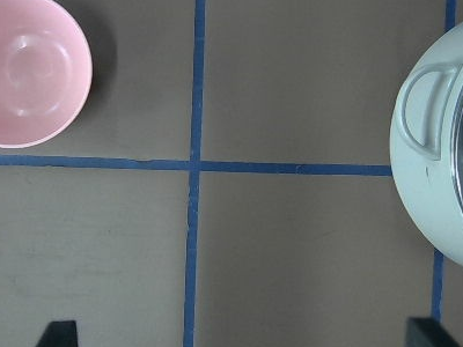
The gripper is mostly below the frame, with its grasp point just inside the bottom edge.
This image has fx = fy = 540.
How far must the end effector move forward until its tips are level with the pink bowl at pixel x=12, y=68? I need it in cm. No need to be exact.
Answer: 35 centimetres
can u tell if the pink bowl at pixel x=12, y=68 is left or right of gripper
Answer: Left
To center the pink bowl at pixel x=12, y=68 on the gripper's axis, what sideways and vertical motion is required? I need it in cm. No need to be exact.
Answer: 19 centimetres left, then 9 centimetres up
